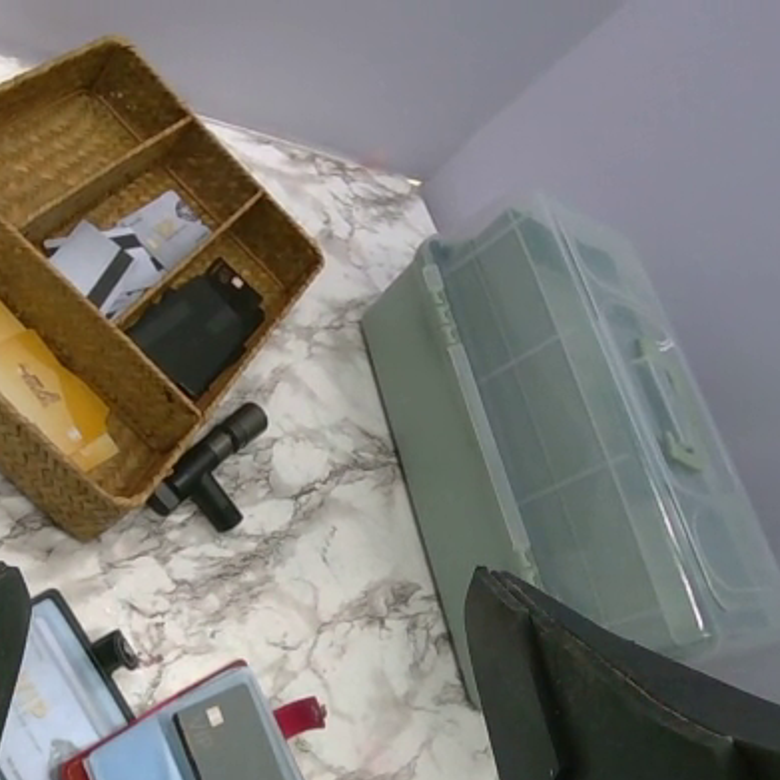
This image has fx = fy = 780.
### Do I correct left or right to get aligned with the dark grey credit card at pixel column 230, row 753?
left

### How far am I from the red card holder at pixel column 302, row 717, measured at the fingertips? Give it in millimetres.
about 390 millimetres

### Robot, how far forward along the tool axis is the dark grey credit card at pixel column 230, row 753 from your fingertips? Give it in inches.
about 4.0 inches

